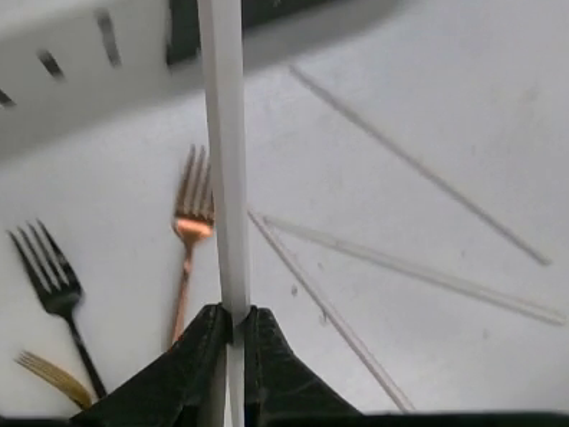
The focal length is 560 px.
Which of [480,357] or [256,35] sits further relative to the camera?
[480,357]

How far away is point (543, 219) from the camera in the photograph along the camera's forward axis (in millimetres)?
417

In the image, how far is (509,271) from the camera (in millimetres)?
409

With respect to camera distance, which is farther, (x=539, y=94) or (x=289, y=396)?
(x=539, y=94)

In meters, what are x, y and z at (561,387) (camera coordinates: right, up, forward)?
(0.205, -0.129, 0.416)

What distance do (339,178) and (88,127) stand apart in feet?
0.544

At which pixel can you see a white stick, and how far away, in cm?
(224, 120), 9.9 cm

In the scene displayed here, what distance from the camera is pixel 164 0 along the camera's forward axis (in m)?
0.257

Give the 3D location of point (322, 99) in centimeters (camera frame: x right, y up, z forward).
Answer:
(2.5, 7.5, 38.3)

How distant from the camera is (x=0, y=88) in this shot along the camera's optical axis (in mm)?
273

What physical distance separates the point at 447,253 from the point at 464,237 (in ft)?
0.056

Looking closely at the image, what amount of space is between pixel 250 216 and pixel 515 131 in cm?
20.1

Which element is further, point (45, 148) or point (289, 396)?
point (45, 148)

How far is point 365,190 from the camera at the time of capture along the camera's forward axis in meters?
0.388

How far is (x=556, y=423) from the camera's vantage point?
0.109ft

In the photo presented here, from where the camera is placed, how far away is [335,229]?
38.2 cm

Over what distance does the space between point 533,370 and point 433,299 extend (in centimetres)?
9.7

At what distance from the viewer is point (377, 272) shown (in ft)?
1.271
